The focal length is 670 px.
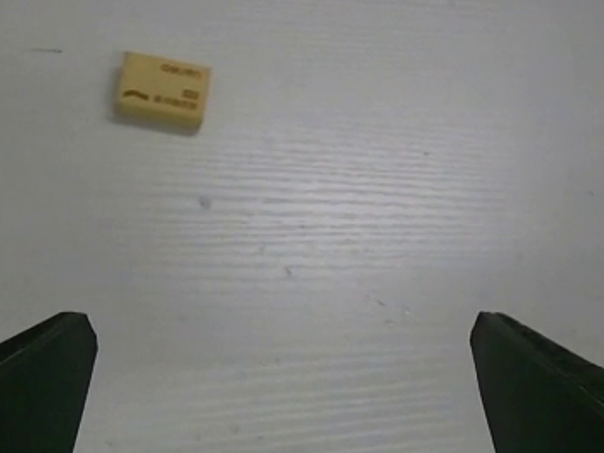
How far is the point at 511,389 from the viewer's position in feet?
0.394

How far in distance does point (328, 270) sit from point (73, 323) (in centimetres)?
13.6

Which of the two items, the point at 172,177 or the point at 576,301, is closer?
the point at 172,177

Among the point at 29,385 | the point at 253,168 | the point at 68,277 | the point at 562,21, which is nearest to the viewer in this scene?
the point at 29,385

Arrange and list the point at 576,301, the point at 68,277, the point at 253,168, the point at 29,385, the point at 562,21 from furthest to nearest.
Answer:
the point at 562,21 > the point at 576,301 > the point at 253,168 > the point at 68,277 > the point at 29,385

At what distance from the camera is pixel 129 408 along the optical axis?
0.232 metres

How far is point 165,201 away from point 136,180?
0.51 inches

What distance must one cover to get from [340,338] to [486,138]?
4.36 inches

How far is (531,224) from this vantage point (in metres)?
0.288

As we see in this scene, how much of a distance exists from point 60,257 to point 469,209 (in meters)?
0.164

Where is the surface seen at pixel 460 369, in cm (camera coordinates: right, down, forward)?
(6.4, 5.8, 26.5)

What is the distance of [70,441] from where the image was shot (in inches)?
5.25

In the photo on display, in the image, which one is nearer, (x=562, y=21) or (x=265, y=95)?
(x=265, y=95)

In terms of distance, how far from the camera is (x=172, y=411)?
23.5 cm

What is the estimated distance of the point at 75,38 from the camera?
257mm

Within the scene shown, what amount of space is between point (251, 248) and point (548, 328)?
13.1cm

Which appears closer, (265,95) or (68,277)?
(68,277)

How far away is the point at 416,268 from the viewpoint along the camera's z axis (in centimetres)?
27.0

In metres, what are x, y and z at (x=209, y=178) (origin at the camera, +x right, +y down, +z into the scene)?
(-0.036, -0.018, 0.257)

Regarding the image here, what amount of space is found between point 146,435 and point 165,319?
41mm

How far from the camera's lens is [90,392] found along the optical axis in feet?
0.753

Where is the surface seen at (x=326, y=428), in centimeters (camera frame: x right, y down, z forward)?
(0.9, 7.6, 24.7)

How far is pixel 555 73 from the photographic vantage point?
308 mm
